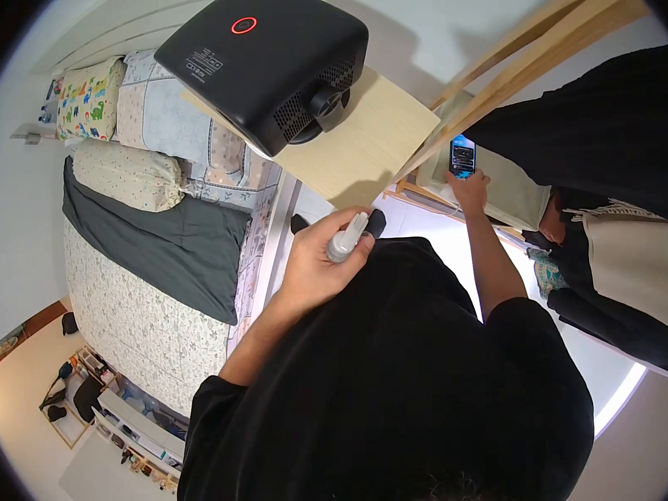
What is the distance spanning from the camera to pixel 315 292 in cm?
29.6

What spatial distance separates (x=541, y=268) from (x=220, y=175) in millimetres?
1254

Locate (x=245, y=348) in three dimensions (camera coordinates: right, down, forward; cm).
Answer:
(-13.0, 13.9, 33.6)

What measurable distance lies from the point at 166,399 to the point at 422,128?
1785 millimetres

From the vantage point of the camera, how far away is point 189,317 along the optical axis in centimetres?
96.8

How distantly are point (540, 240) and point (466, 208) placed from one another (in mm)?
476

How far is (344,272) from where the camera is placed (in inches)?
11.64

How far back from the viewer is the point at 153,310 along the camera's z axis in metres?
0.987

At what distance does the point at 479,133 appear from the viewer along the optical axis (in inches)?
13.87

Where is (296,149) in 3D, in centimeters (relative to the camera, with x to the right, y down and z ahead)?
(-5.3, -14.3, 34.1)

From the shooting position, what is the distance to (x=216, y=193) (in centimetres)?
83.0

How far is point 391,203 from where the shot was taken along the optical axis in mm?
1328

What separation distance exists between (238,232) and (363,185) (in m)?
0.601

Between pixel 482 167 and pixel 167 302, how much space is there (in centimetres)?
134.4

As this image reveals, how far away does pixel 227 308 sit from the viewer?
92.3 cm

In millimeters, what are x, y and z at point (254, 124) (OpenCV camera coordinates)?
(-70, -111, 199)

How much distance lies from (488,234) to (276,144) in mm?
413

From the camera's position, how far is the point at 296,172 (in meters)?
0.348
